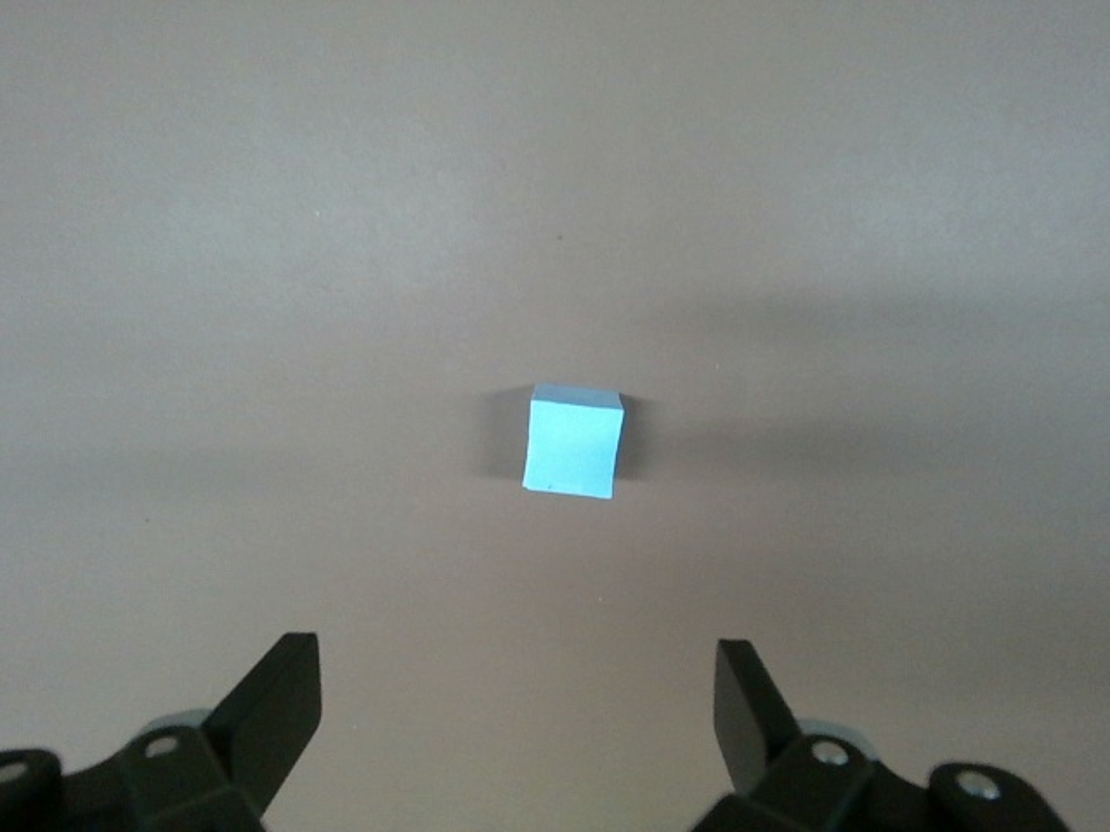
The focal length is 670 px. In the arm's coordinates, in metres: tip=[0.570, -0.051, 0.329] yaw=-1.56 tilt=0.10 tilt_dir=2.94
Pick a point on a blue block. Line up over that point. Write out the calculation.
Blue block: at (576, 423)
Where the gripper would land: (553, 442)
Gap right in the image: about 0.015 m
Gap up in the image: about 0.011 m
Image right, in the arm's axes = (cos(yaw), sin(yaw)) = (cos(-1.56), sin(-1.56)) = (0.011, -1.000)
Image up, in the arm's axes = (-sin(yaw), cos(yaw)) = (1.000, 0.011)
Move = gap right * image right + gap up * image up = 0.015 * (0.011, -1.000) + 0.011 * (1.000, 0.011) = (0.011, -0.015) m
New position = tip + move = (0.570, -0.051) + (0.011, -0.015) = (0.581, -0.066) m
Distance to move = sqrt(0.011^2 + (-0.015)^2) = 0.019 m
Lined up already (within 0.02 m)? 0.019 < 0.02, so yes
